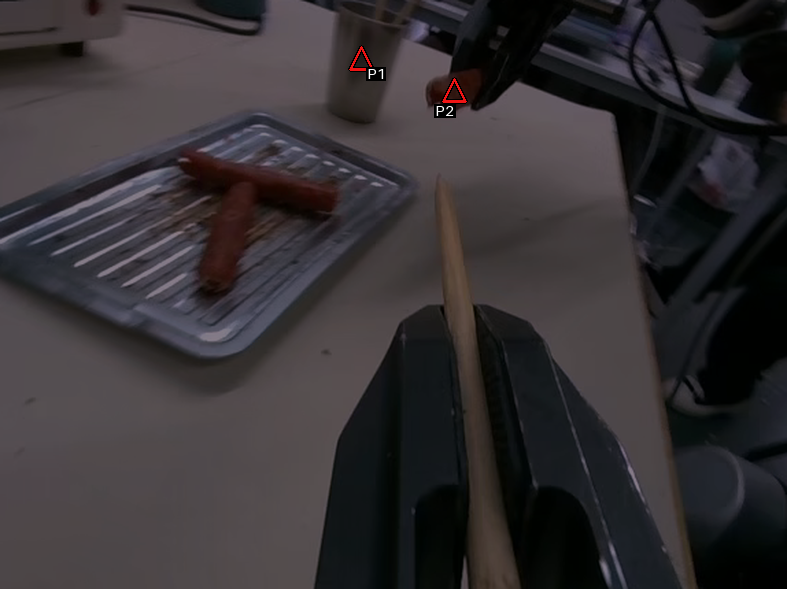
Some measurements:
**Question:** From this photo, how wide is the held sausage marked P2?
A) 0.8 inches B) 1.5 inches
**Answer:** A

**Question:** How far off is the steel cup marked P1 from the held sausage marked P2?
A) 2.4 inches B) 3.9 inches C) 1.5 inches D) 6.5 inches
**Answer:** D

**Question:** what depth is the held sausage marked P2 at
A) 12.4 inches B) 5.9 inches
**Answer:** A

